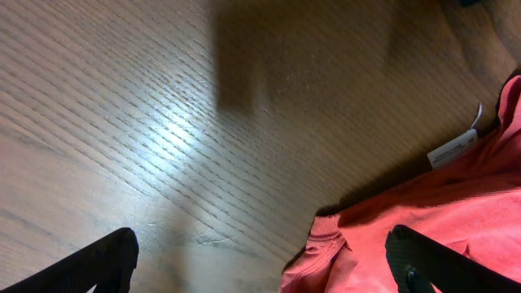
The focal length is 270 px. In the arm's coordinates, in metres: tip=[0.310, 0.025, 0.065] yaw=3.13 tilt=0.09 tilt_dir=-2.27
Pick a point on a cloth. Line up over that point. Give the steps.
Cloth: pixel (458, 203)
Where the gripper would land: (254, 154)
Gap right in the image ≈ 0.125 m
Gap up in the image ≈ -0.025 m
Image right, in the arm's axes = (cos(yaw), sin(yaw)) = (cos(3.13), sin(3.13)) = (-1.000, 0.012)
Image up, in the arm's axes = (-sin(yaw), cos(yaw)) = (-0.012, -1.000)
Move = gap right * image right + gap up * image up = 0.125 * (-1.000, 0.012) + (-0.025) * (-0.012, -1.000) = (-0.125, 0.027) m
New position = tip + move = (0.310, 0.025) + (-0.125, 0.027) = (0.185, 0.052) m
Length of the move = sqrt((-0.125)^2 + 0.027^2) = 0.128 m
Lined up before the move (within 0.02 m)? 0.128 >= 0.02, so no
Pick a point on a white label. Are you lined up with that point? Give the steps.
White label: pixel (444, 155)
Where the gripper would land: (254, 154)
Gap right in the image ≈ 0.124 m
Gap up in the image ≈ -0.001 m
Image right, in the arm's axes = (cos(yaw), sin(yaw)) = (cos(3.13), sin(3.13)) = (-1.000, 0.012)
Image up, in the arm's axes = (-sin(yaw), cos(yaw)) = (-0.012, -1.000)
Move = gap right * image right + gap up * image up = 0.124 * (-1.000, 0.012) + (-0.001) * (-0.012, -1.000) = (-0.124, 0.002) m
New position = tip + move = (0.310, 0.025) + (-0.124, 0.002) = (0.186, 0.027) m
Length of the move = sqrt((-0.124)^2 + 0.002^2) = 0.124 m
Lined up (within 0.02 m)? 0.124 >= 0.02, so no
